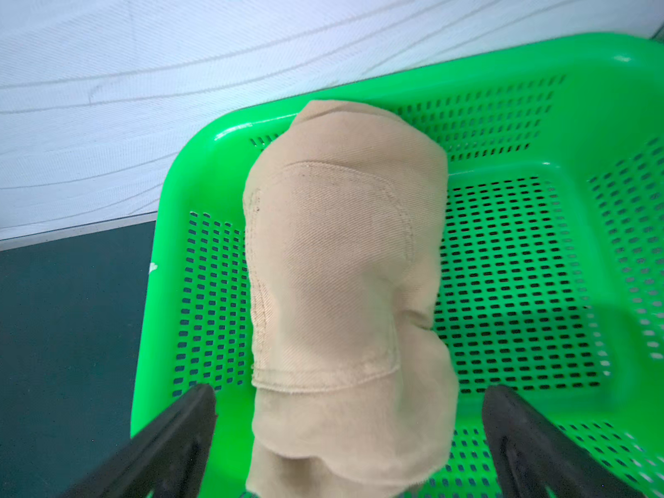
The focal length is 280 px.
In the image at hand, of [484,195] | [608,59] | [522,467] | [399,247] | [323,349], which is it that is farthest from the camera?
[484,195]

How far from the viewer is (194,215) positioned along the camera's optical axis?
0.771ft

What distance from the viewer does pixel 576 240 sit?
0.240 metres

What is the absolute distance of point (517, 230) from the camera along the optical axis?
0.841 ft

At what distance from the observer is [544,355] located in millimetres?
223

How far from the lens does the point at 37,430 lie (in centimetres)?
29.9

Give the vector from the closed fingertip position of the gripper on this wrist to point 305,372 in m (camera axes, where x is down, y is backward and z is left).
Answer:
(0.004, -0.036, 0.014)

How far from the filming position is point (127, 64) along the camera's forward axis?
0.190 m

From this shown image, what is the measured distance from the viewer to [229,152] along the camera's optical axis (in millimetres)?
233

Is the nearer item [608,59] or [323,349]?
[323,349]

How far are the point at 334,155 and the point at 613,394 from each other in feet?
0.864

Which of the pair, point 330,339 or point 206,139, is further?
point 206,139

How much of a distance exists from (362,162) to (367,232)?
0.039 metres

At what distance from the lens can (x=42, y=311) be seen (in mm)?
341

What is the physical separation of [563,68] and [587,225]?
12.7cm

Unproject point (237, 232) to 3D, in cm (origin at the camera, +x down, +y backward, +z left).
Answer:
(-1.5, -27.0, 9.1)

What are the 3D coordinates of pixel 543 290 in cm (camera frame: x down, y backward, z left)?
(3.3, -23.6, -18.1)

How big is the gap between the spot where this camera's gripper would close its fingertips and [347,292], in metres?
0.055

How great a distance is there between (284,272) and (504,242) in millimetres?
211

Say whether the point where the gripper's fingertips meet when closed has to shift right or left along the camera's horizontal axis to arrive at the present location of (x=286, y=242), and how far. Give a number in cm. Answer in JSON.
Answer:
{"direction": "left", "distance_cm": 2.6}

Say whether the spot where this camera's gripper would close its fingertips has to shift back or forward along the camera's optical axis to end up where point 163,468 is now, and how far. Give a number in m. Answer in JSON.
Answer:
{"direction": "back", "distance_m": 0.023}

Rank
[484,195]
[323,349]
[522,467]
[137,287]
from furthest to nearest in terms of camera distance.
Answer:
[137,287], [484,195], [323,349], [522,467]

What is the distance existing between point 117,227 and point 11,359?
18.1cm

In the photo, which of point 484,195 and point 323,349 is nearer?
point 323,349

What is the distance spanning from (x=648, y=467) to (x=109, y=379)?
0.450m

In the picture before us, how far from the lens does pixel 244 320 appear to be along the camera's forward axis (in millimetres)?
248

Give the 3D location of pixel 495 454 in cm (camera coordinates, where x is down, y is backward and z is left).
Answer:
(6.1, -8.9, -5.2)
